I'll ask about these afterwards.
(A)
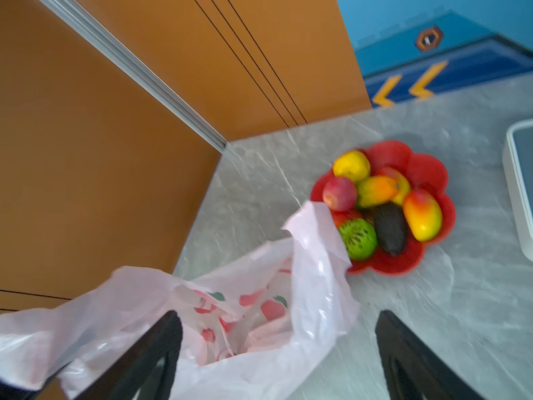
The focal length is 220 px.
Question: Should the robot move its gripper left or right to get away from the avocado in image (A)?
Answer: left

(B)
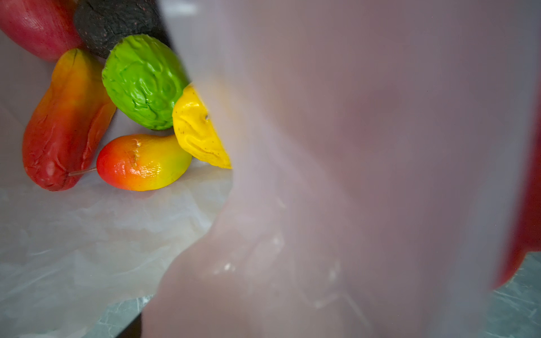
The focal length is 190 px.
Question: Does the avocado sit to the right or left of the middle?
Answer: left

